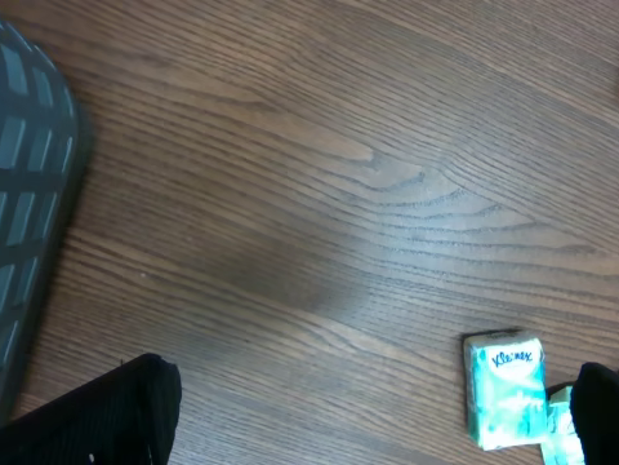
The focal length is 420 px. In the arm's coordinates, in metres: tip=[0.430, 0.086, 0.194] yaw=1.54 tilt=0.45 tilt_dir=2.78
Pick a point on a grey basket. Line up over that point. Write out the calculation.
Grey basket: at (22, 142)
Going straight down, the gripper lands at: (326, 273)
Error right in the image ≈ -0.139 m
Error up in the image ≈ 0.071 m
Image right, in the arm's axes = (cos(yaw), sin(yaw)) = (cos(1.54), sin(1.54)) = (0.031, 1.000)
Image up, in the arm's axes = (-sin(yaw), cos(yaw)) = (-1.000, 0.031)
Move = error right * image right + error up * image up = -0.139 * (0.031, 1.000) + 0.071 * (-1.000, 0.031) = (-0.075, -0.137) m
Goal = tip + move = (0.430, 0.086) + (-0.075, -0.137) = (0.355, -0.051) m
Distance to move = sqrt((-0.075)^2 + (-0.137)^2) = 0.156 m
Lined up before moving (within 0.02 m)? 0.156 >= 0.02, so no
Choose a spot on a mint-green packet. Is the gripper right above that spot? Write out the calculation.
Mint-green packet: at (503, 354)
Going straight down, the gripper lands at: (326, 273)
Error right in the image ≈ 0.119 m
Error up in the image ≈ -0.053 m
Image right, in the arm's axes = (cos(yaw), sin(yaw)) = (cos(1.54), sin(1.54)) = (0.031, 1.000)
Image up, in the arm's axes = (-sin(yaw), cos(yaw)) = (-1.000, 0.031)
Move = error right * image right + error up * image up = 0.119 * (0.031, 1.000) + (-0.053) * (-1.000, 0.031) = (0.057, 0.117) m
Goal = tip + move = (0.430, 0.086) + (0.057, 0.117) = (0.487, 0.203) m
Distance to move = sqrt(0.057^2 + 0.117^2) = 0.130 m
Lined up (within 0.02 m)? 0.130 >= 0.02, so no
